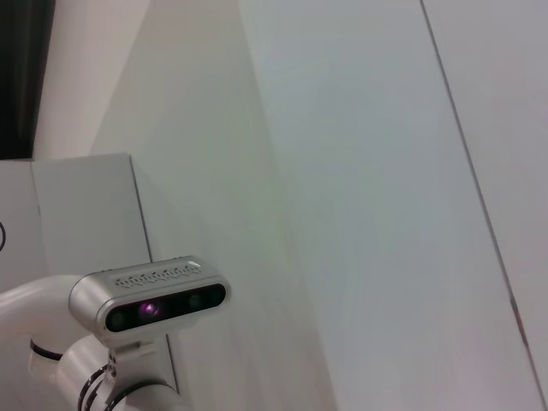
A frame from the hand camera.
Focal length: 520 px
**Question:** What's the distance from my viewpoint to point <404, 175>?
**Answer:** 67cm

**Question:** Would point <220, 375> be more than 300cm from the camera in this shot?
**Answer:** no

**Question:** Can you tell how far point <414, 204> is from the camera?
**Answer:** 66cm

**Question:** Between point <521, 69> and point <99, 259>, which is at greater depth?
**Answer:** point <99, 259>

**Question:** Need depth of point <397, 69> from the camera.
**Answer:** 66cm

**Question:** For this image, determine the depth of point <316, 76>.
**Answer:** 81cm

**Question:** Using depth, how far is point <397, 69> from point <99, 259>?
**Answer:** 167cm

